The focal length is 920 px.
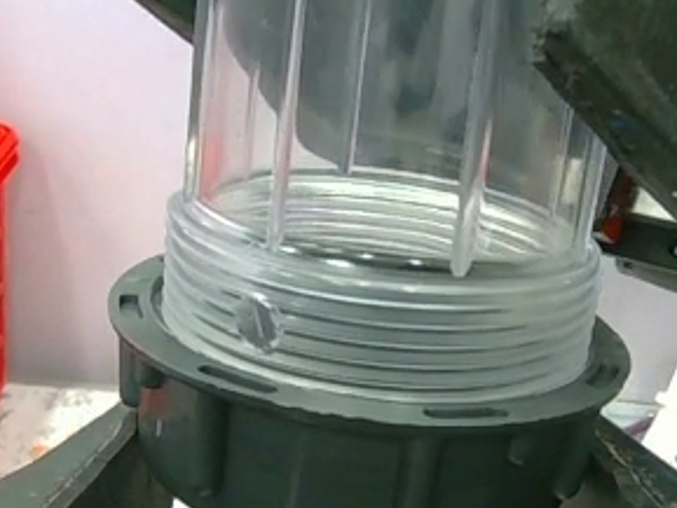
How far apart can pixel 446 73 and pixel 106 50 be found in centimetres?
66.5

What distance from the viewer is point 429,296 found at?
0.096m

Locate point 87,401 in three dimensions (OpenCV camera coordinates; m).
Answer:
(-0.222, 0.132, 0.818)

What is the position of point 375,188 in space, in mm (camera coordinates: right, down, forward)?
(4, -7, 97)

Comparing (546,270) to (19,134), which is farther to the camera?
(19,134)

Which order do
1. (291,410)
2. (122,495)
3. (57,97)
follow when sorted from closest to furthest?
(291,410) < (122,495) < (57,97)

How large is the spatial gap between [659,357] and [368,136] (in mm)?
810

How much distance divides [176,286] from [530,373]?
0.137 feet

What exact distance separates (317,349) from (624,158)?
3.8 centimetres

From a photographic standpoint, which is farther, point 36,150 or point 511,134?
point 36,150

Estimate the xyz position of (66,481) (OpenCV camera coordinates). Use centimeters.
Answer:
(-3.1, 2.6, 10.3)

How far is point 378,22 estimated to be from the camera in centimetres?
9.4

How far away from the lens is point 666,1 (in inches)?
3.52

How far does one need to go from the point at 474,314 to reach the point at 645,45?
1.26 inches

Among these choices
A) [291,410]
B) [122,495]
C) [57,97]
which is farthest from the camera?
[57,97]

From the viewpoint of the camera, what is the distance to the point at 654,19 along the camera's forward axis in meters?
0.088

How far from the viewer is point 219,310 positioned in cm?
10.1

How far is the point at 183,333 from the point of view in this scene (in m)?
0.106

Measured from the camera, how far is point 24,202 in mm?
787

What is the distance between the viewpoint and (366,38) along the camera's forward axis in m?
0.095

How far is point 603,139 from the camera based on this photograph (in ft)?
0.306

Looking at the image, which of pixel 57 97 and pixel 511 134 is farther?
pixel 57 97

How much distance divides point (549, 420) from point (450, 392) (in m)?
0.012
